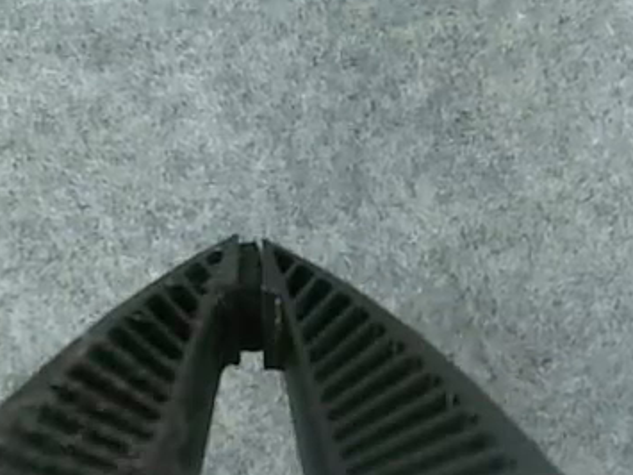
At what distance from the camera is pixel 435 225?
193 millimetres

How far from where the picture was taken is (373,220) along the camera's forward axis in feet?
0.63

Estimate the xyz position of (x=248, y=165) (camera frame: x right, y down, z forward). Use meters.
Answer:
(-0.016, -0.017, 0.189)

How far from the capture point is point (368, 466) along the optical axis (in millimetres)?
91

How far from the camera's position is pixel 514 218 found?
0.20 m

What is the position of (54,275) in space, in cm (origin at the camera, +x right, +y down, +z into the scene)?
(-5.9, 0.9, 18.4)

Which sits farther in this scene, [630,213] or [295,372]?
[630,213]

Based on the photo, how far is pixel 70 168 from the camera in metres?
0.19

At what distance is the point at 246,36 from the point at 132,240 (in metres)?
0.06

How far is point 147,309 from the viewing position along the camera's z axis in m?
0.11

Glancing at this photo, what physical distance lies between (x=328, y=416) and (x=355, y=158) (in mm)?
101

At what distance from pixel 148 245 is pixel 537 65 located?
0.10 meters

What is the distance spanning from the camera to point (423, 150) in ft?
0.64

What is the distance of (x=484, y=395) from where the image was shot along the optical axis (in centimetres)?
9.9

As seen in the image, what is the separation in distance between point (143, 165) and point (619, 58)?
0.12 meters

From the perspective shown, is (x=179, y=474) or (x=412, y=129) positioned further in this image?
(x=412, y=129)

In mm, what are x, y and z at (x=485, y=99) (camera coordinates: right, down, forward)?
(41, -34, 196)

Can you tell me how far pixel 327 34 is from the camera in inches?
7.60

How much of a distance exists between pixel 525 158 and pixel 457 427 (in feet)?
0.37

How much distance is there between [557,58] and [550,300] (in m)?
0.06
